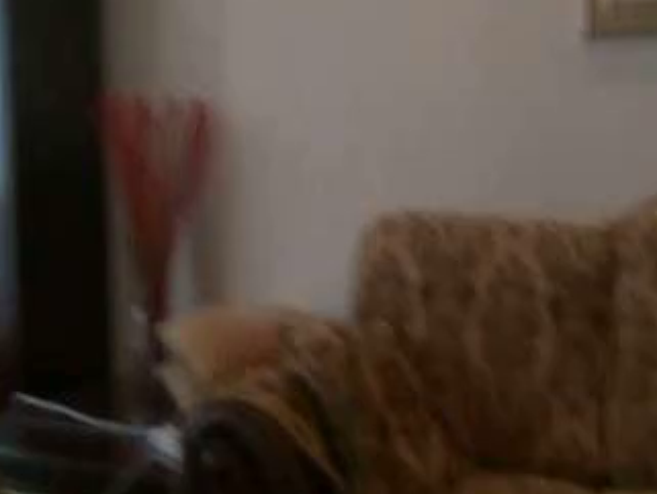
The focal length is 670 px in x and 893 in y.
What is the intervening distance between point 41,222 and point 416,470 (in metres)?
1.657

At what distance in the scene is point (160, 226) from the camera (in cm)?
251.1

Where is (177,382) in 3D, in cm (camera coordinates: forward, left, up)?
(210.3, 44.4, -30.9)

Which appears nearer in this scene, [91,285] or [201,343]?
[201,343]

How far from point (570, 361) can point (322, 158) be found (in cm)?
108.4

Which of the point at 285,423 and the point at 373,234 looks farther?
the point at 373,234

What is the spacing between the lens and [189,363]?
197.7 cm

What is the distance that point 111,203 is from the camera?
284.5 cm

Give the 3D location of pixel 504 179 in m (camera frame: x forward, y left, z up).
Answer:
(2.147, -0.582, 0.169)

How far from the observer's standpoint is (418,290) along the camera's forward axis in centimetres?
192.5

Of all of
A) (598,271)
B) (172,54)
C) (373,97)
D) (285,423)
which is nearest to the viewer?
(285,423)

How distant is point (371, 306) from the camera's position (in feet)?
6.498

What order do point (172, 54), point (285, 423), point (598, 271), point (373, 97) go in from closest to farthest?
point (285, 423) < point (598, 271) < point (373, 97) < point (172, 54)

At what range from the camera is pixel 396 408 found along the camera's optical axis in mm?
1577

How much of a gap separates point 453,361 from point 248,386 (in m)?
0.617

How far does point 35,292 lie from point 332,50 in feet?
4.030

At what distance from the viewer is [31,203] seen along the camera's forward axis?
254.6 centimetres

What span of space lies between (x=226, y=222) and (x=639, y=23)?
1.553m

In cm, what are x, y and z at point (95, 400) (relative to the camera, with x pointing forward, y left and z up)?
(225.3, 72.5, -37.1)

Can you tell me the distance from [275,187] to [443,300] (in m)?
0.861

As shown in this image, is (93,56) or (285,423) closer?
(285,423)

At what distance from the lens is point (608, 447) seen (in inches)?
64.58

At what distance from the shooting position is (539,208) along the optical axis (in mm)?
2096
